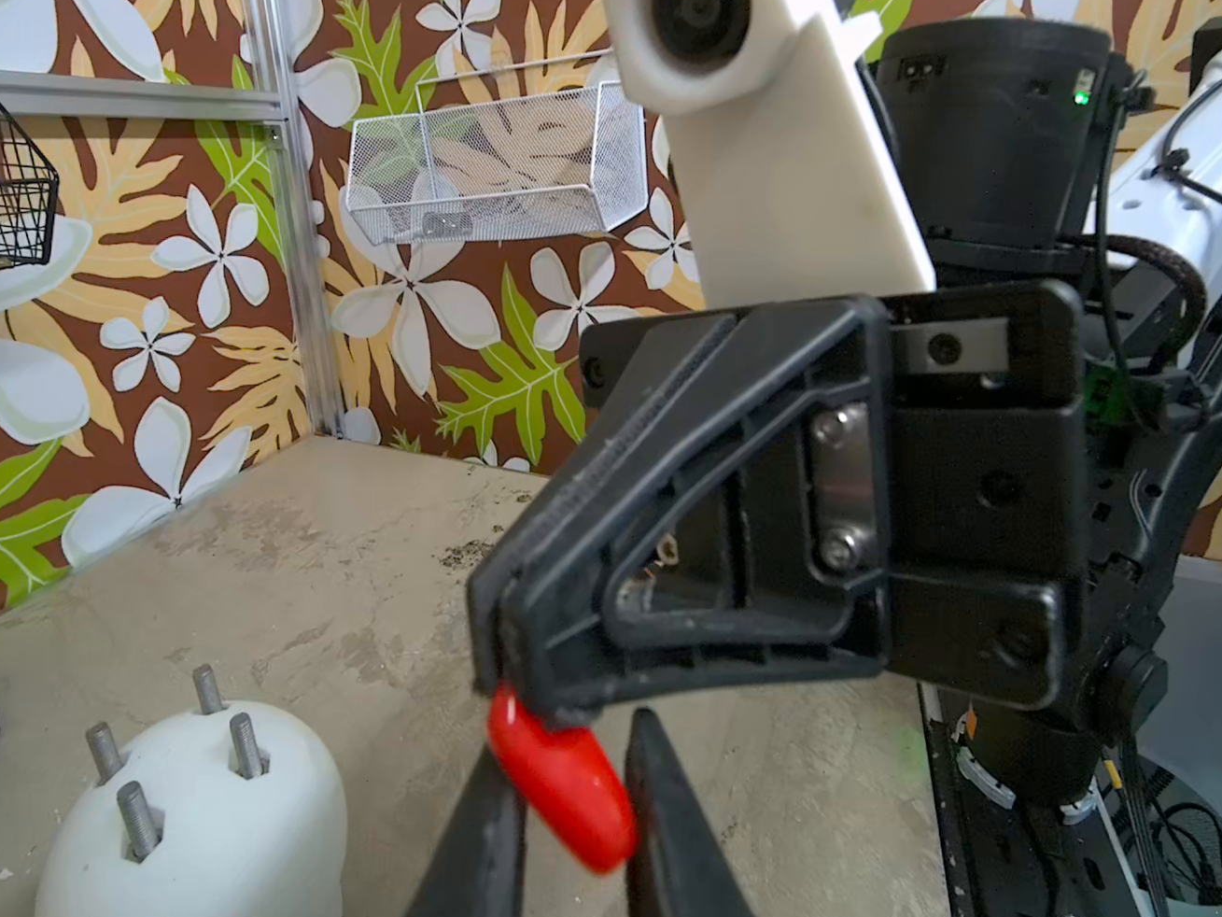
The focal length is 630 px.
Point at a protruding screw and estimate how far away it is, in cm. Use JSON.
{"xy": [134, 811], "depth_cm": 23.4}
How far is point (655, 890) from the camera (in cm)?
6.5
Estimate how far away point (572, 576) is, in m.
0.080
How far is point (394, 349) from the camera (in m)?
0.838
